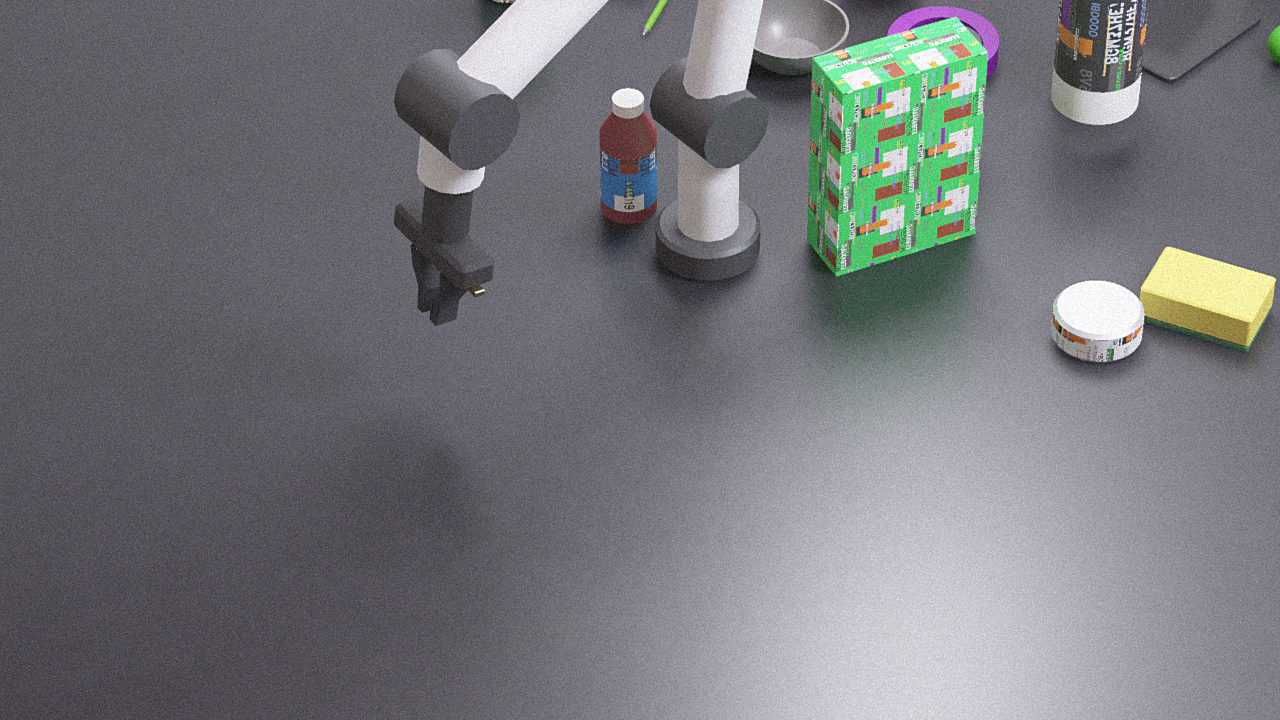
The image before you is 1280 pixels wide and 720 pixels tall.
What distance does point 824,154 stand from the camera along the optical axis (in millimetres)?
3569

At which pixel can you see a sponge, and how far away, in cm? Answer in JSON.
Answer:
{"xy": [1207, 298], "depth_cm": 354.3}

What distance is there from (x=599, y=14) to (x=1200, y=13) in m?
0.624

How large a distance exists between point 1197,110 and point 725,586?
2.750 ft

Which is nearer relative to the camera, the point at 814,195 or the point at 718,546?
the point at 718,546

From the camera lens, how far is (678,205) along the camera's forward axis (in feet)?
11.863

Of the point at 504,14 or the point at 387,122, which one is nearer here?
the point at 504,14

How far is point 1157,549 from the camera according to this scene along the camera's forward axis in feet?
10.976

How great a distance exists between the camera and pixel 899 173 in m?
3.582

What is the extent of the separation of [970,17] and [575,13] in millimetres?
713

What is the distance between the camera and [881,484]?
3411 millimetres

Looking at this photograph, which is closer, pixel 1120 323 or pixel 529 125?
pixel 1120 323

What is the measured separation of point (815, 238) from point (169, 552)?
28.25 inches

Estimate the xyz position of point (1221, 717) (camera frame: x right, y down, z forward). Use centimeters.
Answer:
(48.9, 30.1, 319.2)

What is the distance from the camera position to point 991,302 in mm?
3601

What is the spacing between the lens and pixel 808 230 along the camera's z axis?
3.662 meters

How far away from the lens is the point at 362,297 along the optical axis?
3611 mm

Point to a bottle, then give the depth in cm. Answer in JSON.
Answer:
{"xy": [628, 160], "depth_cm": 364.2}

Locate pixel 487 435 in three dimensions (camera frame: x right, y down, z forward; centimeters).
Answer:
(-13.9, 6.9, 346.3)
